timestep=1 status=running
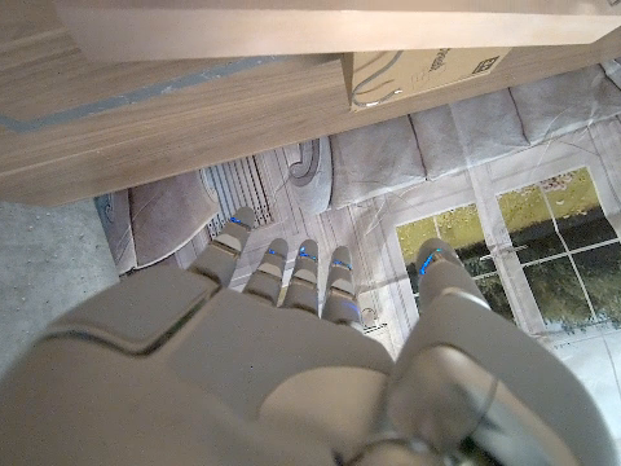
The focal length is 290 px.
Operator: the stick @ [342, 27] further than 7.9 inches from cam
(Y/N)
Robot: N
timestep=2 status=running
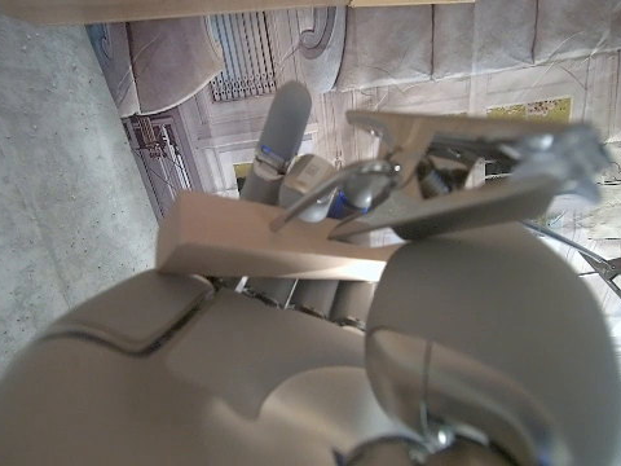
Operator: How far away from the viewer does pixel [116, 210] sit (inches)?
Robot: approximately 27.8 inches
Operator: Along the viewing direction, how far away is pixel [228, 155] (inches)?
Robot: approximately 25.9 inches
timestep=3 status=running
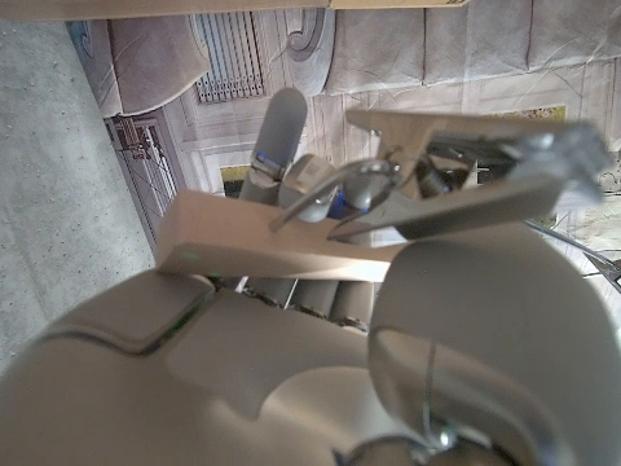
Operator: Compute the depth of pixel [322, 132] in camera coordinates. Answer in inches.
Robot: approximately 24.0 inches
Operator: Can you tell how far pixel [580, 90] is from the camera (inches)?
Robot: approximately 20.5 inches
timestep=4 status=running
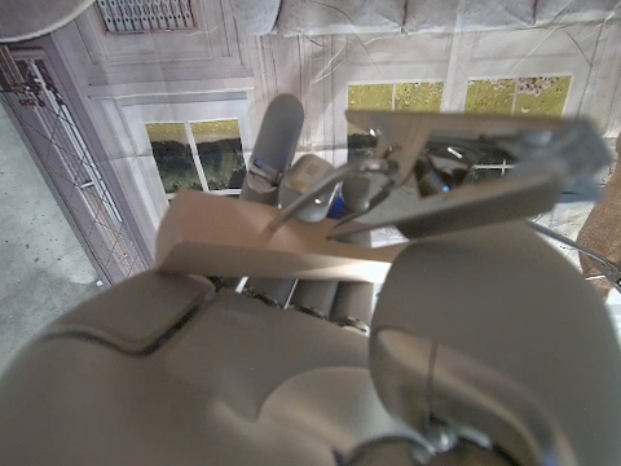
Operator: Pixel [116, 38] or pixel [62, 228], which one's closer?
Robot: pixel [116, 38]
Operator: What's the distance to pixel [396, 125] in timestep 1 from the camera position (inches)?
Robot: approximately 22.0 inches
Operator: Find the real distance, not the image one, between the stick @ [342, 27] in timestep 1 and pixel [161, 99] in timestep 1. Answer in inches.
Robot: approximately 9.8 inches
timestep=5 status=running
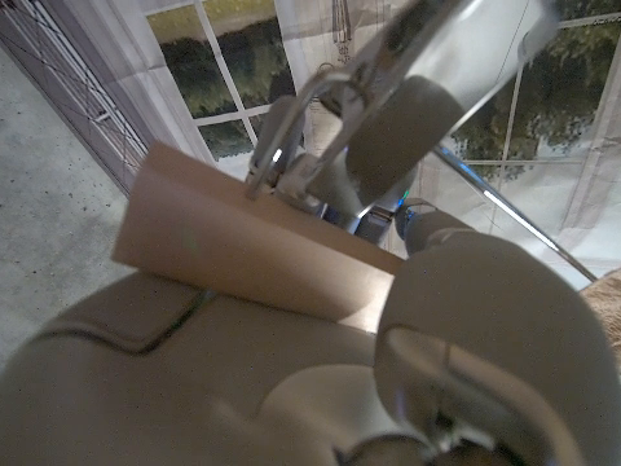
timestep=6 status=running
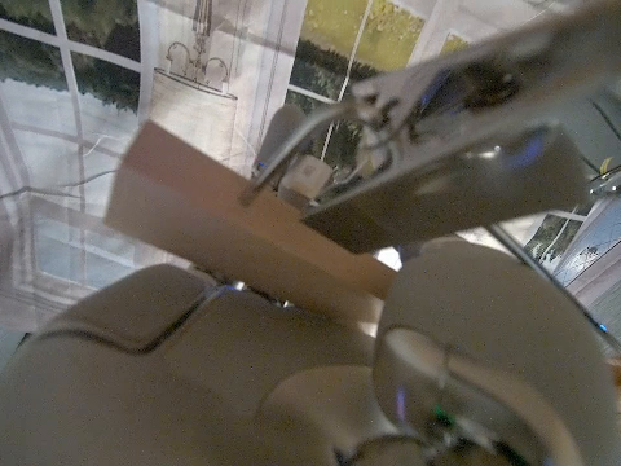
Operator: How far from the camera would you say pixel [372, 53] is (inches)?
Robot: approximately 15.7 inches
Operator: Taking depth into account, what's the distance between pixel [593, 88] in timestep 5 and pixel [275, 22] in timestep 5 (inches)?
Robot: approximately 14.0 inches
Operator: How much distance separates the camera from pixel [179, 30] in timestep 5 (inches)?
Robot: approximately 14.5 inches
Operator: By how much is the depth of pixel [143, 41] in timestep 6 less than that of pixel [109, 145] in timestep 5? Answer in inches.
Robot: 3.7 inches
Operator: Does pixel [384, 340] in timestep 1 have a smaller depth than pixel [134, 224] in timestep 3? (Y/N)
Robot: Y
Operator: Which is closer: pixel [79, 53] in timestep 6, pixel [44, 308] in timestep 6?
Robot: pixel [79, 53] in timestep 6
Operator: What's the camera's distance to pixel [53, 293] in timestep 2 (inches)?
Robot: approximately 20.9 inches
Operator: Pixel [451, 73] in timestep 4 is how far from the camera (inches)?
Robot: approximately 17.8 inches
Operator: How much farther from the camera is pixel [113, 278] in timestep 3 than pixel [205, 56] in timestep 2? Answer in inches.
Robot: 5.6 inches
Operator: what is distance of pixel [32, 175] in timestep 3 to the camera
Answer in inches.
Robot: approximately 21.2 inches
